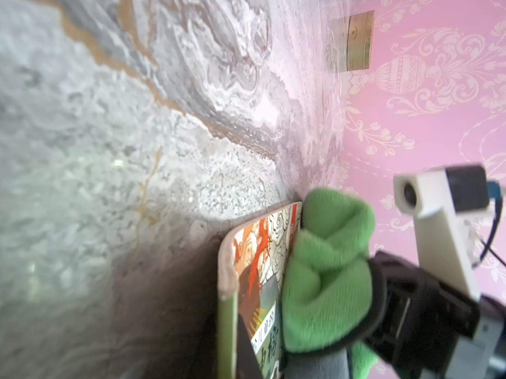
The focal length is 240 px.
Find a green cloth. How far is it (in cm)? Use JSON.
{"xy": [328, 277], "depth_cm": 17.1}
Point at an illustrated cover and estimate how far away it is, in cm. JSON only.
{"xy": [255, 246], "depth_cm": 12.3}
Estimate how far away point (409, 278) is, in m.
0.168
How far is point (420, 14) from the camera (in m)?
0.526
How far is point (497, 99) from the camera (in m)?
0.482
